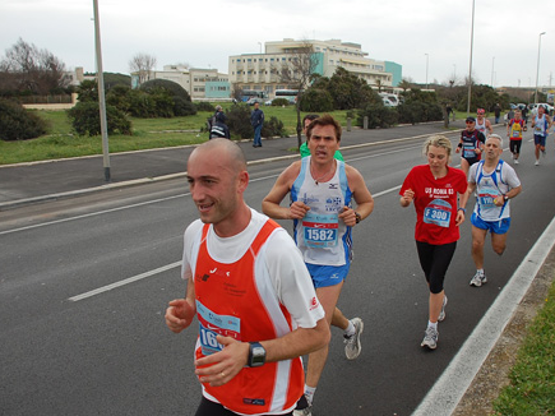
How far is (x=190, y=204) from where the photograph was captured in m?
11.8

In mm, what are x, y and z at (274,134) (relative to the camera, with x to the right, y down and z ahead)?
(-115, -3644, 27256)

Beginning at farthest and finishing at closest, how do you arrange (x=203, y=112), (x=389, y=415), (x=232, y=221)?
(x=203, y=112), (x=389, y=415), (x=232, y=221)

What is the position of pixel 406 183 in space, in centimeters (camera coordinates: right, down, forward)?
(127, -24, 533)

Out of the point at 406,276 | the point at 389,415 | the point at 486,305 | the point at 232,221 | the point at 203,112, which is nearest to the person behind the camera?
the point at 232,221

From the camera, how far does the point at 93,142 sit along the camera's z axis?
21591 millimetres

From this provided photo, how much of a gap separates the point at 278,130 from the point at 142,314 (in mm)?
22330

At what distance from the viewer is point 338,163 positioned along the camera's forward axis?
421cm

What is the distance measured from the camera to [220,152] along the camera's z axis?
217 centimetres

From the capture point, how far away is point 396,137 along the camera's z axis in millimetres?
30659

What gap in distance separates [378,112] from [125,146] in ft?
64.7

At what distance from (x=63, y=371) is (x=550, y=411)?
3.66m

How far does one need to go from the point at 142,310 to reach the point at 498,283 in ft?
13.7

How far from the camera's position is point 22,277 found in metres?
6.97

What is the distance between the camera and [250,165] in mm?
18804

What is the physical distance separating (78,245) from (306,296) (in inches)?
279

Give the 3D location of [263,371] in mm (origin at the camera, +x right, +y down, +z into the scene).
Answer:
(-58, 689, 2281)

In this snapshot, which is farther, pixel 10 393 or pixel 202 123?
pixel 202 123

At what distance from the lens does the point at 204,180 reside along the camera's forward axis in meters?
2.15

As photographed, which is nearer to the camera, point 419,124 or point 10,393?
point 10,393

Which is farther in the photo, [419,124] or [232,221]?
[419,124]

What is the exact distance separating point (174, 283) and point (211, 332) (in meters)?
4.32

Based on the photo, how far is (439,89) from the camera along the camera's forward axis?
63409 mm
